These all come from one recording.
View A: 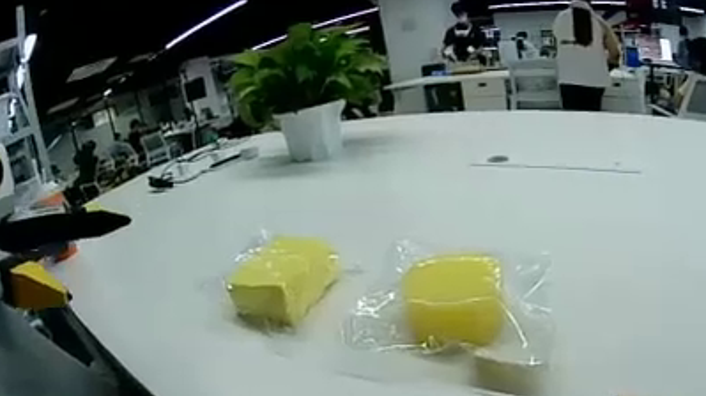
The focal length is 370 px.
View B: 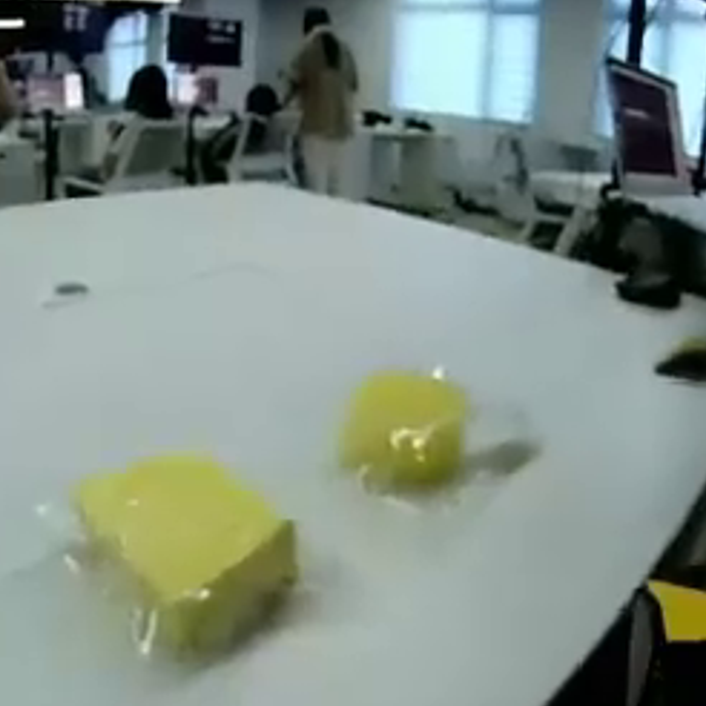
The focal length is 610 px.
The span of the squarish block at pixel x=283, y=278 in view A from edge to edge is 10.4 centimetres.
